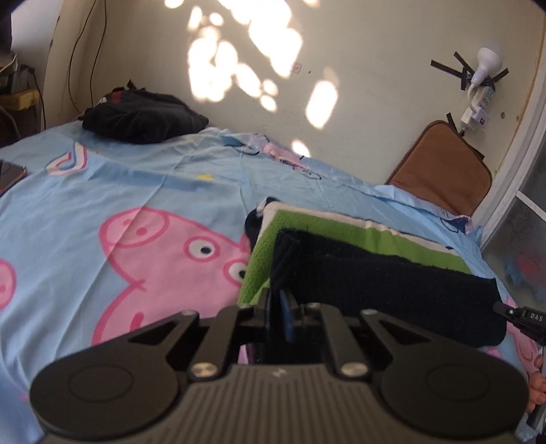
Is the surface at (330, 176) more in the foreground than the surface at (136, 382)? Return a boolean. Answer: false
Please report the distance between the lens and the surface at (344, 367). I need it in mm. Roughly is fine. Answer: about 59 mm
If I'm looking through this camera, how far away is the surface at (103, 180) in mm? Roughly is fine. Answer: about 245 mm
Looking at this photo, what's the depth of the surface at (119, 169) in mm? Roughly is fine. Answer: about 259 mm
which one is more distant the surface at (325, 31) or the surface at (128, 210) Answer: the surface at (325, 31)
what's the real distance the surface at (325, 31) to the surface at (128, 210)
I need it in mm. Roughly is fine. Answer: about 540 mm
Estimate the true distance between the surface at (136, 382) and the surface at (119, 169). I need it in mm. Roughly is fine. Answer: about 286 mm
